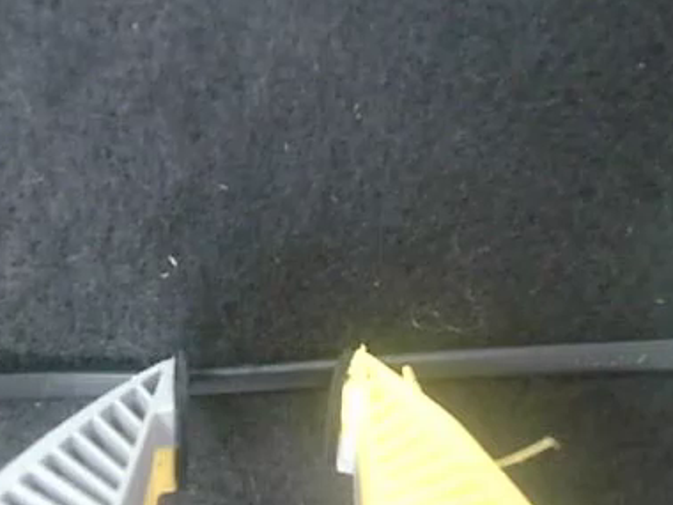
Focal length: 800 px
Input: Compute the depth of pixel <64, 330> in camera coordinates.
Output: Around 12.2 cm.
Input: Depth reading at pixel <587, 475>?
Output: 13.4 cm or so.
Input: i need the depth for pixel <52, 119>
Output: Roughly 11.5 cm from the viewpoint.
